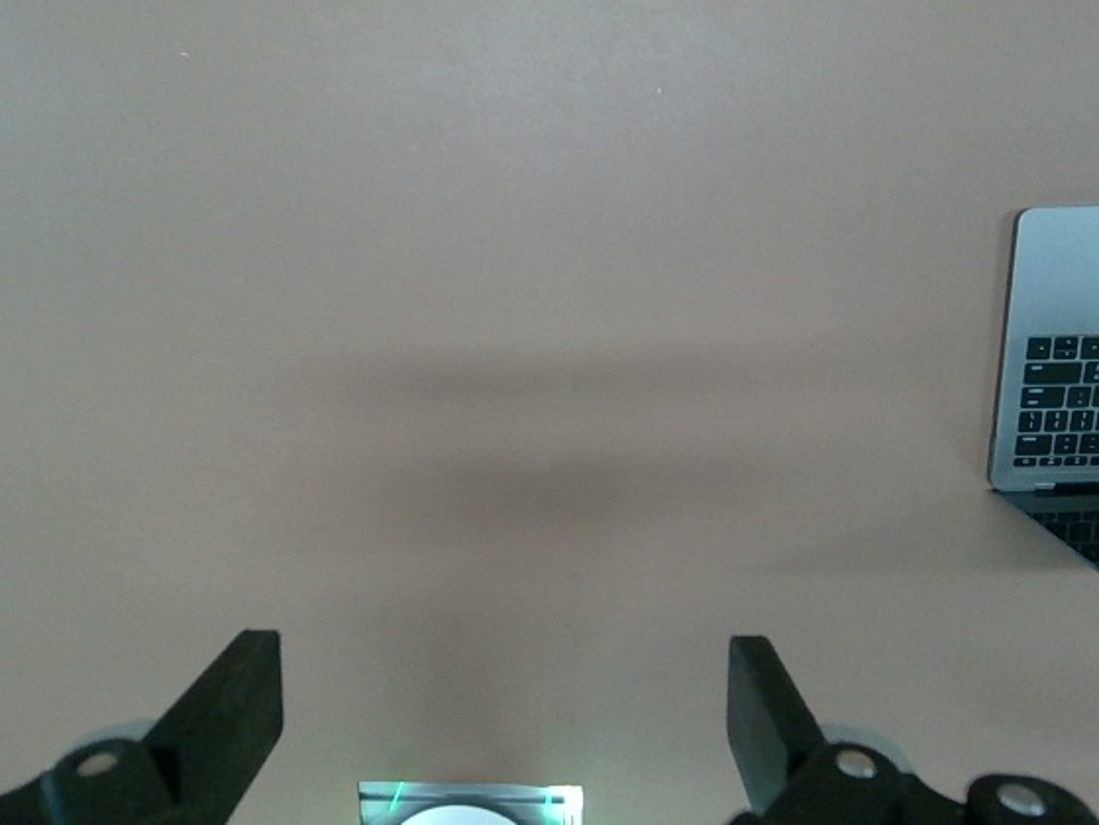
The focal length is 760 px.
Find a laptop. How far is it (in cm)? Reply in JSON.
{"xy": [1084, 446], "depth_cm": 55.9}
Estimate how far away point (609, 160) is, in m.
0.53
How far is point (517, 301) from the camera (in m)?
0.55
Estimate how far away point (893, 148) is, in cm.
52.0
